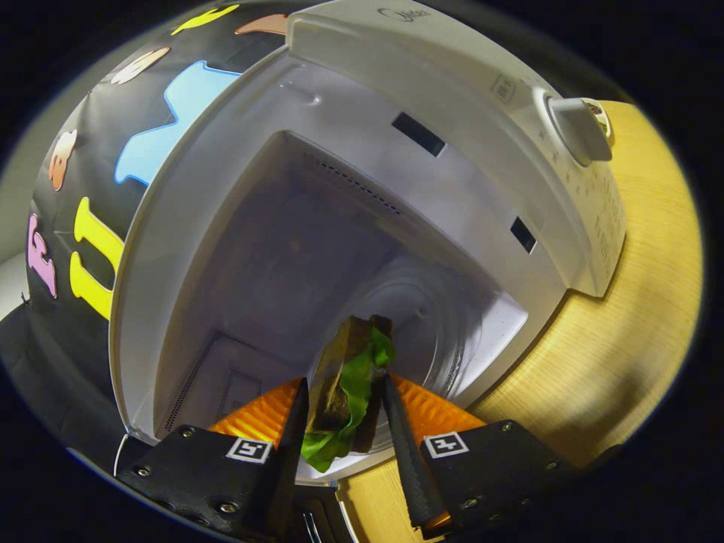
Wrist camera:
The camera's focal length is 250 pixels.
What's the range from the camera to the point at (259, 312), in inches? about 11.9 inches
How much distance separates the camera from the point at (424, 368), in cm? about 17.2 centimetres
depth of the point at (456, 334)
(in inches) about 6.5 inches
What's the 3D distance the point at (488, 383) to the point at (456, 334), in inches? about 2.0 inches
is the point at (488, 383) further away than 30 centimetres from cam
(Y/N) N
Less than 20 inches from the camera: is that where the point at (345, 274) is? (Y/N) Y
